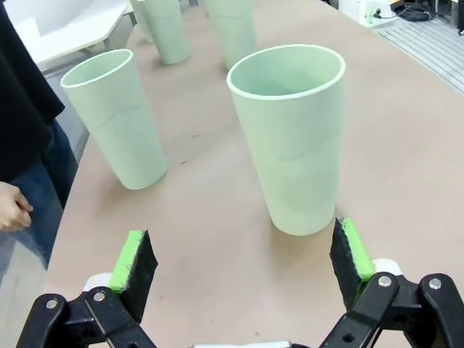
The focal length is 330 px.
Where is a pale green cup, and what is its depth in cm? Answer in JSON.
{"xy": [299, 179], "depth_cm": 25.1}
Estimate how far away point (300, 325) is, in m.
0.231
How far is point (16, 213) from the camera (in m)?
0.545
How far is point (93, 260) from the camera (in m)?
0.331
